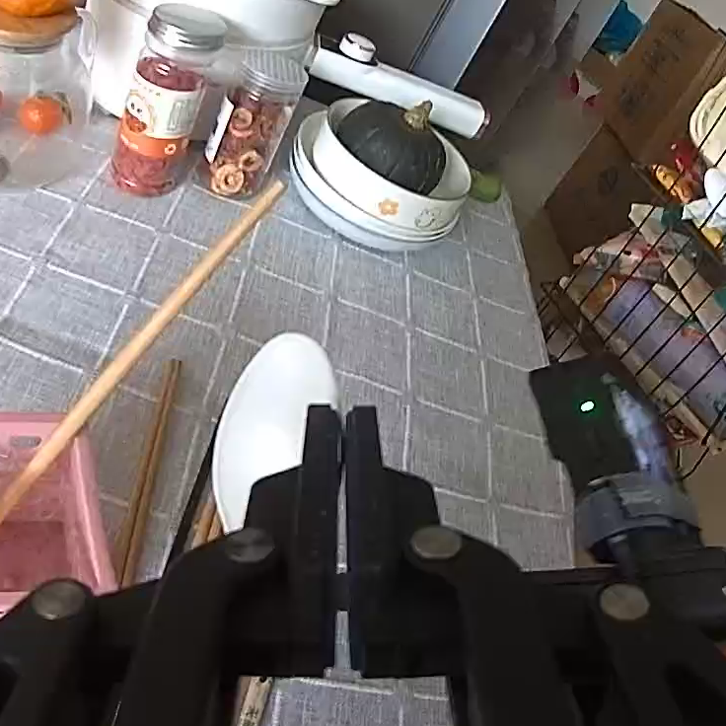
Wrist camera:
Question: I'd like to know the width of the green squash.
[A] 3.5in
[B] 6.1in
[C] 10.8in
Answer: [A]

Question: checking depth order, the pink perforated basket or the green squash nearer the camera?
[A] the green squash
[B] the pink perforated basket
Answer: [B]

Question: Give me the direct distance from the green squash seen at (392, 138) to the pink perforated basket seen at (51, 535).
[A] 8.6in
[B] 4.9in
[C] 15.2in
[D] 2.8in
Answer: [C]

